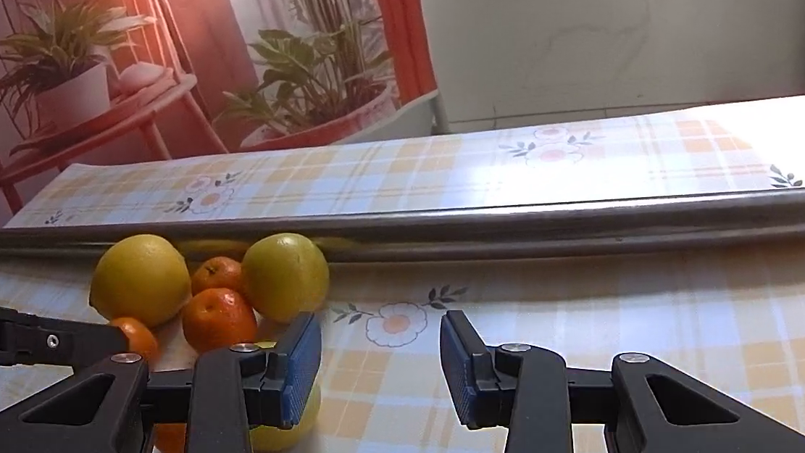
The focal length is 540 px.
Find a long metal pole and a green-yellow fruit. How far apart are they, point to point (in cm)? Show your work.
Long metal pole: pixel (648, 225), depth ≈ 23.9 cm
Green-yellow fruit: pixel (285, 270), depth ≈ 26.4 cm
Difference across the image ≈ 17.7 cm
Depth difference = 26.4 − 23.9 = 2.5 cm
Distance = √(difference across the image² + depth difference²) = √(17.7² + 2.5²) = 17.9 cm
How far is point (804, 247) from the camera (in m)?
0.210
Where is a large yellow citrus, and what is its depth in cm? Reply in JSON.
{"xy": [140, 277], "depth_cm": 28.1}
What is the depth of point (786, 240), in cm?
21.3
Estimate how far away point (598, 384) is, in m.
0.088
